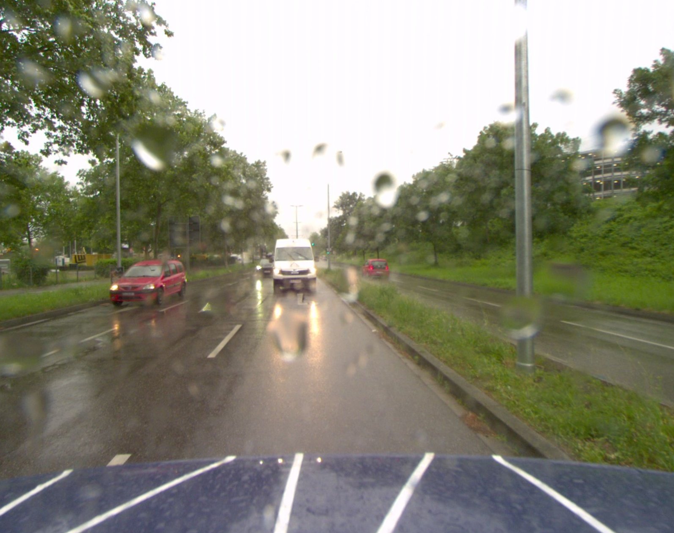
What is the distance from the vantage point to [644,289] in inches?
643

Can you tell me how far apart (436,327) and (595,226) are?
30.7 metres

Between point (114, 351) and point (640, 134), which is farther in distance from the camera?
point (640, 134)

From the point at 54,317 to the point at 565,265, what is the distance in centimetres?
2768

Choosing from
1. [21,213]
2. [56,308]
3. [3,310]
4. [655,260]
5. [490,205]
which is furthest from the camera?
[490,205]

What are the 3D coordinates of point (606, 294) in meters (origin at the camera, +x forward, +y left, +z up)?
(15.42, -9.80, -1.04)

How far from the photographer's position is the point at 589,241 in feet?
95.7

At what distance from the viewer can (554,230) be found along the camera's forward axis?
25415mm

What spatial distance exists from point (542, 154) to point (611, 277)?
7.34 metres

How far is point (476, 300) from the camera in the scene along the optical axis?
15850 millimetres

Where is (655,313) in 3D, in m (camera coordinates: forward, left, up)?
(11.81, -8.80, -1.30)

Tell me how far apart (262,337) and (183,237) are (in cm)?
2608

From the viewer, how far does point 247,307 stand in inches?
508

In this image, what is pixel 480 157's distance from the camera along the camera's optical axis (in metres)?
24.4

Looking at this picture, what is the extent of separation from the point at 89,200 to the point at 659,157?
26.5m

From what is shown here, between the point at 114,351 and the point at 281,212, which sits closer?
the point at 114,351

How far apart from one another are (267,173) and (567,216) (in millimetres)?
34382

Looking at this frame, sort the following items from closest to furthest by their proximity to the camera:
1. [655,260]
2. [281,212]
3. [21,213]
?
[21,213] < [655,260] < [281,212]

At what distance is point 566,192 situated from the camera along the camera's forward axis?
23.4m

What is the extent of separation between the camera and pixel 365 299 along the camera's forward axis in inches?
446

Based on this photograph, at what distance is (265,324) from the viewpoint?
31.3 feet

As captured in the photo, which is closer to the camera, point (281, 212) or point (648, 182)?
point (648, 182)

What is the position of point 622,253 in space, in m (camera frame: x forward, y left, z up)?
(24.95, -16.80, 0.81)
